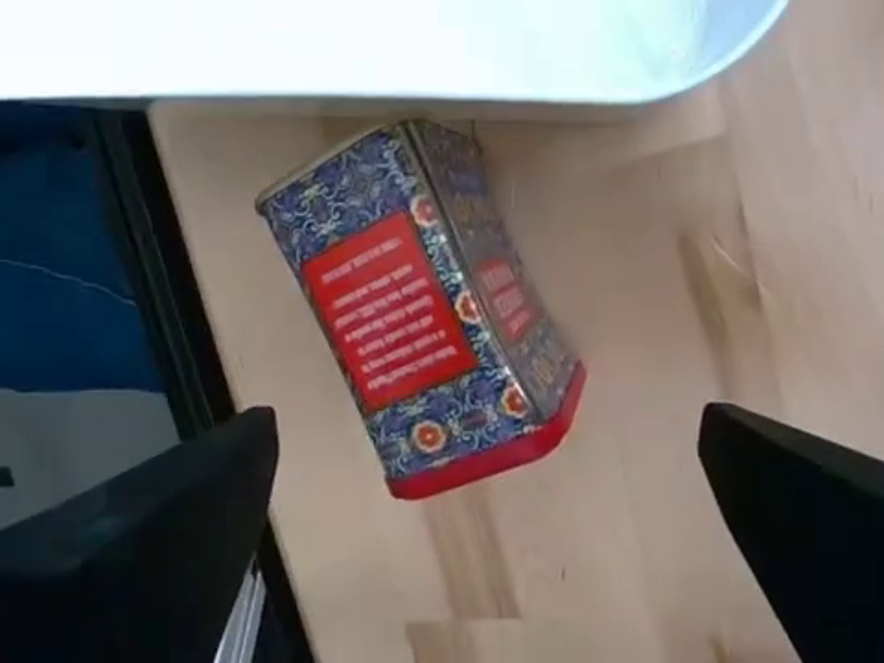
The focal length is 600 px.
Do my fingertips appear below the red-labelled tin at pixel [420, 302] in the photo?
yes
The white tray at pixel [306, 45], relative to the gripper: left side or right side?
left
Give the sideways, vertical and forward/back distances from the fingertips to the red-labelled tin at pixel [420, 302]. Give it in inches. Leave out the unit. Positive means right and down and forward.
[-0.5, -0.7, 1.0]
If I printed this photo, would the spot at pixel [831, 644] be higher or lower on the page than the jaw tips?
lower
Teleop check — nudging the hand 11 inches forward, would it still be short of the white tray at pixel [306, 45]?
no
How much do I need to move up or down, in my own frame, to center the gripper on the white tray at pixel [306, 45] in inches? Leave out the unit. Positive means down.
-3.0
